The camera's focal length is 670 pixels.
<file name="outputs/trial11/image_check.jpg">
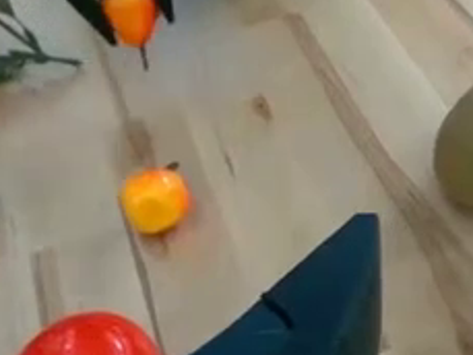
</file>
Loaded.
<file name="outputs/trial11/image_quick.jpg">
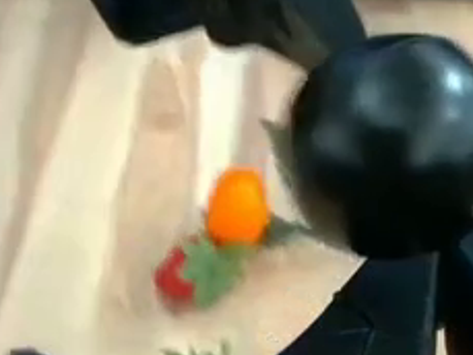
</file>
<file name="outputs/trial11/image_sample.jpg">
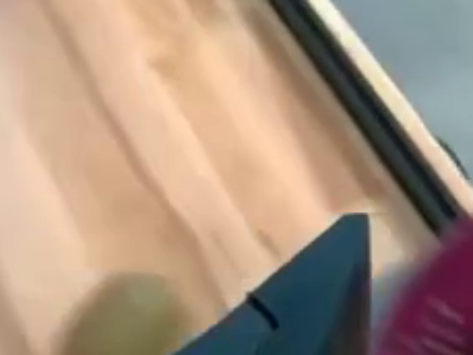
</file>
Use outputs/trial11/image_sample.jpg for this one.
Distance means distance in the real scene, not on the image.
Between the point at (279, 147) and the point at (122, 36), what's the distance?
about 13.9 centimeters

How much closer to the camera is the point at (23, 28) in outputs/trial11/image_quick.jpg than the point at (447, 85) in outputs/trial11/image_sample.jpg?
91.8 centimeters

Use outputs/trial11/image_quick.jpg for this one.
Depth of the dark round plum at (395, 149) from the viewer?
about 6.6 centimeters

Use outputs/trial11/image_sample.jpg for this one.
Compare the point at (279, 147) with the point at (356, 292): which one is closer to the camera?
the point at (356, 292)

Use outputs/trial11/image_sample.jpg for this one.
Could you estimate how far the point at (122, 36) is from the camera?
about 49.0 centimeters

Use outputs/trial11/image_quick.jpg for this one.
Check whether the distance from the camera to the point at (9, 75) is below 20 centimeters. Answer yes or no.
no

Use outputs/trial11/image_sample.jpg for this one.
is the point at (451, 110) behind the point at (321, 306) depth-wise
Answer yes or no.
yes

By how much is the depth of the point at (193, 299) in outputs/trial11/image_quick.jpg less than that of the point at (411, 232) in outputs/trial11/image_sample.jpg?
6.5 centimeters

